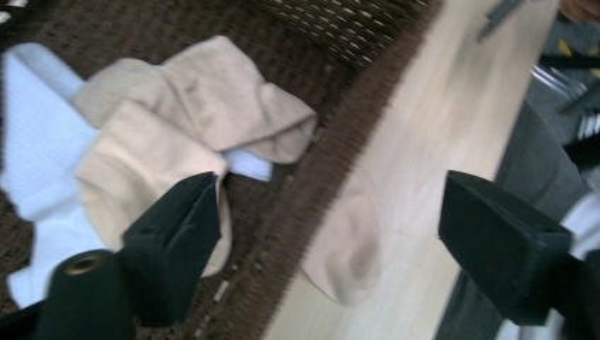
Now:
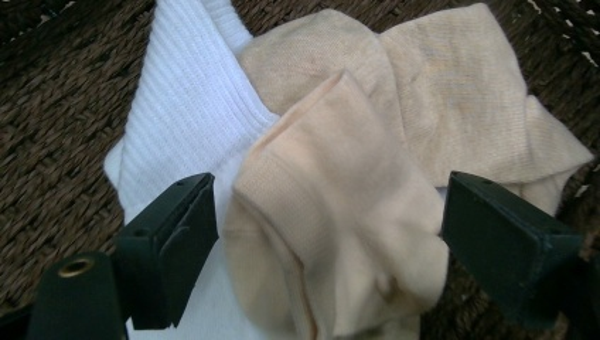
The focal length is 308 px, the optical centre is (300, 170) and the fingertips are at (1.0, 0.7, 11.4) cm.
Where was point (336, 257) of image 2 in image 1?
[149, 199]
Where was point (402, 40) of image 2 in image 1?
[177, 67]
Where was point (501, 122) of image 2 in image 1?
[245, 104]
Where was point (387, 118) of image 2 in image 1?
[170, 117]
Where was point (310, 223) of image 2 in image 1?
[125, 186]
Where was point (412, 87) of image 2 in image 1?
[190, 94]
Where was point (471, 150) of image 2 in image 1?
[235, 124]
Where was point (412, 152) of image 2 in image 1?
[200, 133]
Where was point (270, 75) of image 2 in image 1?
[91, 107]
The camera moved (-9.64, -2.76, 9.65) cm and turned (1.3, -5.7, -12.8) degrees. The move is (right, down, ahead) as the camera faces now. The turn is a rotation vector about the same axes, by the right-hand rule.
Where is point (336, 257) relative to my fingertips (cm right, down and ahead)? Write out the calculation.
Same point in image 1: (149, 199)
Lens distortion: small
With the camera's turn undone = (149, 199) rotated by (-1.3, 5.7, 12.8) degrees = (182, 175)
Shift in x = 182 − 336 = -154 px
Pixels from centre = 182 − 300 = -118 px
Depth = (focal length × move right − pixels from centre × move ahead) / shift = (308 × (-9.64) − (-118) × 9.65) / (-154) = (-2969.12 − (-1138.7)) / (-154) = -1830.42 / (-154) = 11.9 cm
Right of the camera = (x − centre x) × depth / focal length = (336 − 300) × 11.9 / 308 = 1.4 cm
Down from the camera = (y − centre y) × depth / focal length = (257 − 170) × 11.9 / 308 = 3.4 cm
Offset = (right, down, depth) − fingertips = (1.4, 3.4, 11.9) − (1.0, 0.7, 11.4) = (0.4, 2.7, 0.5) cm
If I closed now, would that point be between the fingertips? no
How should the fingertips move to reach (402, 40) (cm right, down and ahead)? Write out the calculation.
Same point in image 1: (177, 67)
Lens distortion: small
With the camera's turn undone = (177, 67) rotated by (-1.3, 5.7, 12.8) degrees = (236, 57)
Shift in x = 236 − 402 = -166 px
Pixels from centre = 236 − 300 = -64 px
Depth = (focal length × move right − pixels from centre × move ahead) / shift = (308 × (-9.64) − (-64) × 9.65) / (-166) = (-2969.12 − (-617.6)) / (-166) = -2351.52 / (-166) = 14.2 cm
Right of the camera = (x − centre x) × depth / focal length = (402 − 300) × 14.2 / 308 = 4.7 cm
Down from the camera = (y − centre y) × depth / focal length = (40 − 170) × 14.2 / 308 = -6.0 cm
Offset = (right, down, depth) − fingertips = (4.7, -6.0, 14.2) − (1.0, 0.7, 11.4) = (3.7, -6.7, 2.8) cm
If I closed now, would that point be between the fingertips? no
